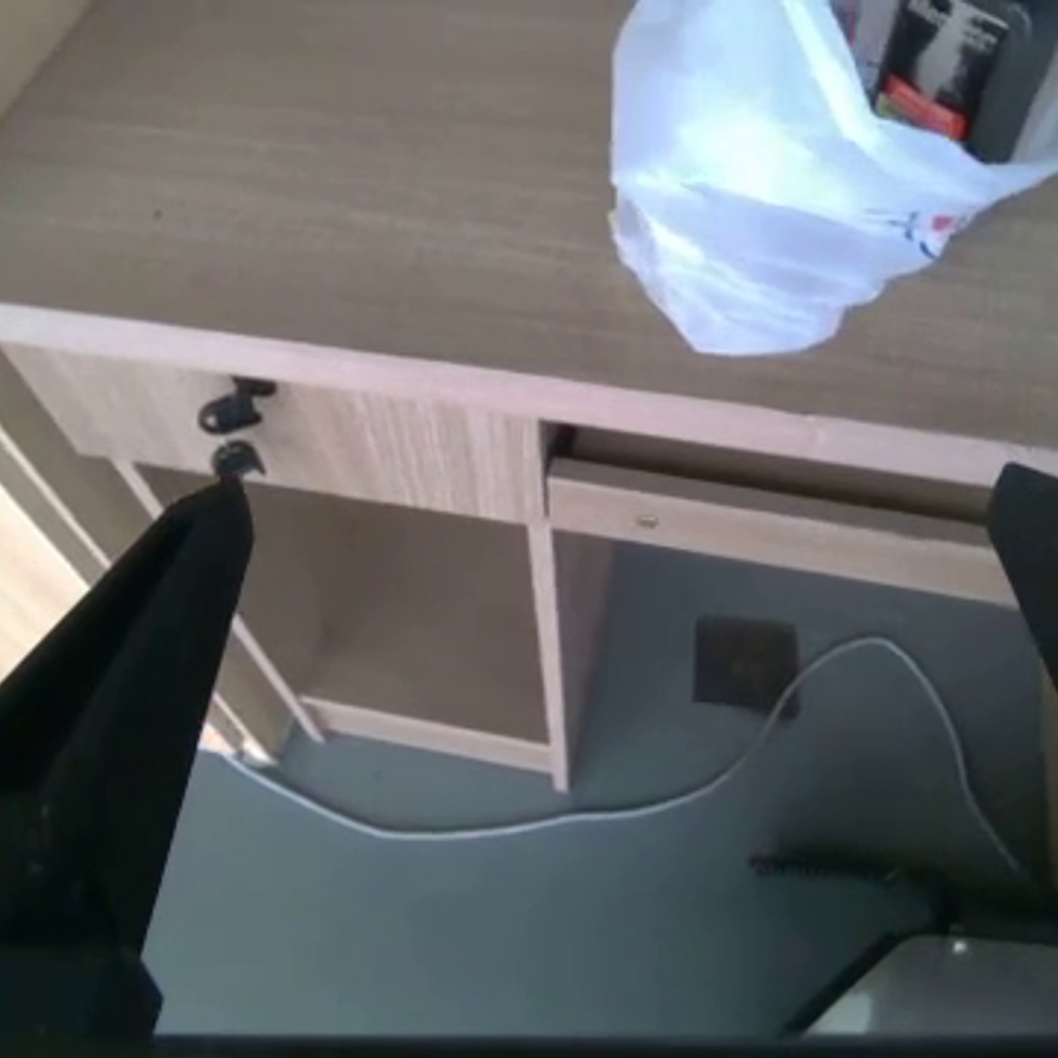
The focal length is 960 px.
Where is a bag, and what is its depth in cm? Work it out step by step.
Position in the image: (797, 201)
Endpoints: (612, 177), (1047, 177)
Span in the image = 1047 − 612 = 435 px
Real span ≈ 17.0 cm
Depth = focal length × real span / span in the image = 960 × 17.0 / 435 = 37.5 cm
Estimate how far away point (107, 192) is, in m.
0.489
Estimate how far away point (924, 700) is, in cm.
107.1
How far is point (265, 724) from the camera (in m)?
1.022
